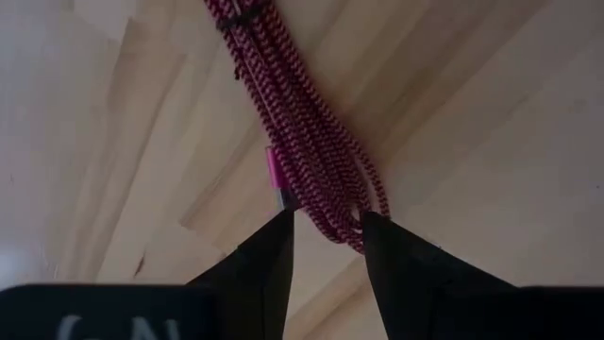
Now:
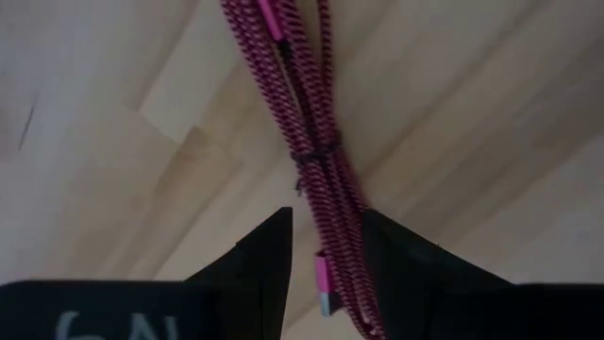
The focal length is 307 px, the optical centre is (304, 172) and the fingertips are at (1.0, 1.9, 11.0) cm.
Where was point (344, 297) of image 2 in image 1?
[304, 201]
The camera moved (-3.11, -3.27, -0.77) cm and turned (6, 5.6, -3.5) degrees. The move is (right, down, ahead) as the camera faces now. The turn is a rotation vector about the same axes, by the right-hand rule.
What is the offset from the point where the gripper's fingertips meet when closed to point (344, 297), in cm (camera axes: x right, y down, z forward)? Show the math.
In image 1: (304, 201)
Lens distortion: small
Without the rotation = (304, 201) rotated by (-6, -5.6, 3.5) degrees = (271, 233)
Shift in x = 271 - 344 = -73 px
Pixels from centre = 271 - 304 = -33 px
Depth = (focal length * move right - pixels from centre * move ahead) / shift = (307 * (-3.11) - (-33) * (-0.77)) / (-73) = (-954.77 - 25.41) / (-73) = -980.18 / (-73) = 13.4 cm
Right of the camera = (x - centre x) * depth / focal length = (344 - 304) * 13.4 / 307 = 1.7 cm
Down from the camera = (y - centre y) * depth / focal length = (297 - 172) * 13.4 / 307 = 5.5 cm
Offset = (right, down, depth) - fingertips = (1.7, 5.5, 13.4) - (1.0, 1.9, 11.0) = (0.7, 3.6, 2.4) cm
Between the fingers? no
